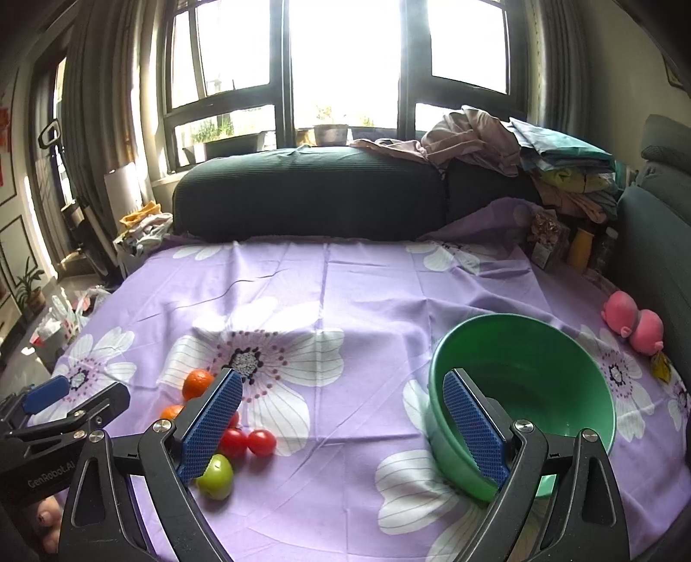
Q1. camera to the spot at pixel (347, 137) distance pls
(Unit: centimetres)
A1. 120.8 cm

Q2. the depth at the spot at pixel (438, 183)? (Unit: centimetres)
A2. 58.7 cm

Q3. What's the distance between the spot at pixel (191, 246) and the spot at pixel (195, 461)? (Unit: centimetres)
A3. 67.6 cm

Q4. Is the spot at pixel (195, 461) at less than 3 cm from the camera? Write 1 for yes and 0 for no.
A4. 0

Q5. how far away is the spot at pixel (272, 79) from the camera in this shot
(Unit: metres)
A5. 0.887 m

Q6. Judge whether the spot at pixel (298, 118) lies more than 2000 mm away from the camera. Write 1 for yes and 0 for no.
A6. 0

